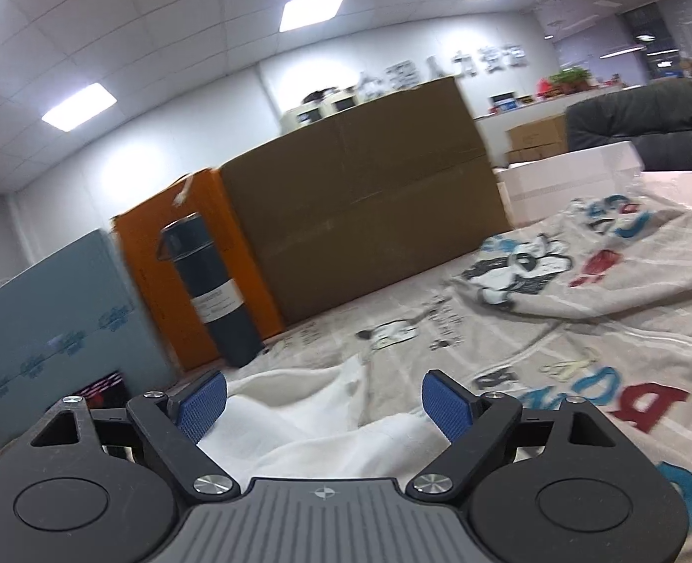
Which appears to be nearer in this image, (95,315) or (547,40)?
(95,315)

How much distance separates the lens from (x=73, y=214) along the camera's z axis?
3.40 metres

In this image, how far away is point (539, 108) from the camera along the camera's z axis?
280.9 cm

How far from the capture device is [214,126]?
3700 millimetres

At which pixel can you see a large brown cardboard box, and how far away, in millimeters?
[365, 214], 562 millimeters

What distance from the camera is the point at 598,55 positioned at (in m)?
4.05

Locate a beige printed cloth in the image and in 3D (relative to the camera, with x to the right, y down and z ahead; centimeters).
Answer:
(560, 344), at (16.5, 4.7, 25.0)

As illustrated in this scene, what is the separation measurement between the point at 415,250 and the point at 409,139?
0.17 metres

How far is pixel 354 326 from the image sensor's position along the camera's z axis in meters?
0.47

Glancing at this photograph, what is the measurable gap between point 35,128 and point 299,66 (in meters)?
2.94

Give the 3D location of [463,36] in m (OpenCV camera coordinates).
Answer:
(1.652, -3.318, 4.106)

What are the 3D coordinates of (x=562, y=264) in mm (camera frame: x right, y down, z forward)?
(245, -20, 371)

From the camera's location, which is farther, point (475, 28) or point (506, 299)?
point (475, 28)

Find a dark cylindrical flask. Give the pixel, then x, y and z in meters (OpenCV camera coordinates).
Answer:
(210, 284), at (-0.181, 0.004, 0.477)

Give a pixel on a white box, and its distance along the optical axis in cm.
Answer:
[575,179], 54.5 cm

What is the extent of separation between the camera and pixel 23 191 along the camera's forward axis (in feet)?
10.40

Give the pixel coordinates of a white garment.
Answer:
(305,424)

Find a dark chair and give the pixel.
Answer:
(655, 119)

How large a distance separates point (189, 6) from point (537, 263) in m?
2.94

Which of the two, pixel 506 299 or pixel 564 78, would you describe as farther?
pixel 564 78

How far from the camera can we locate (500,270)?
0.41m

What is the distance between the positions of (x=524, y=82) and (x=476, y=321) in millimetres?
5509

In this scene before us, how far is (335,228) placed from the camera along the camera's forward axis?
56.4cm
